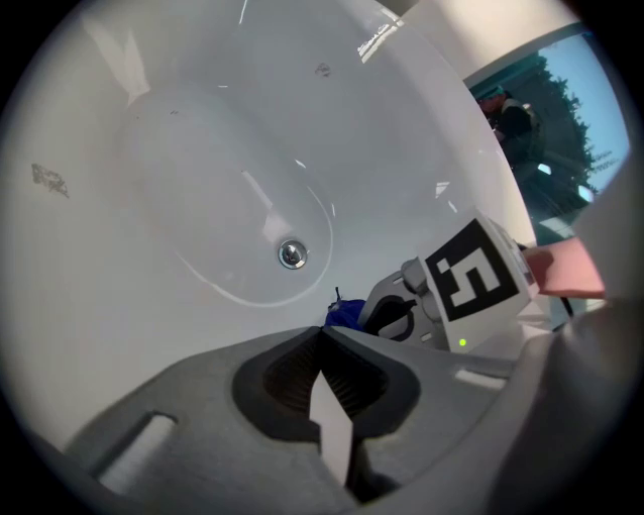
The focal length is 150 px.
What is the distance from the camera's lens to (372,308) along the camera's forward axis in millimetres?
173

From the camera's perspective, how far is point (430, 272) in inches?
3.99

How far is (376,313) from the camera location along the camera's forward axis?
169 mm

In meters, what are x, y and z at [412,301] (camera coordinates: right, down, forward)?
(0.088, 0.043, 0.134)

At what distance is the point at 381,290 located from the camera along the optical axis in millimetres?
168

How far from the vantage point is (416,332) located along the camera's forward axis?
4.99 inches

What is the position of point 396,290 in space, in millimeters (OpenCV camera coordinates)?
(79, 35, 151)

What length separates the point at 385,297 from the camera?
16.3cm

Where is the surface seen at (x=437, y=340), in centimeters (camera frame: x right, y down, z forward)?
(10.4, 7.6, 10.8)

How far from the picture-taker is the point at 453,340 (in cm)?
7.4

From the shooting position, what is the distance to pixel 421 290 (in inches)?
4.54

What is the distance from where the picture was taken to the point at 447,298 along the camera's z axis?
0.087m
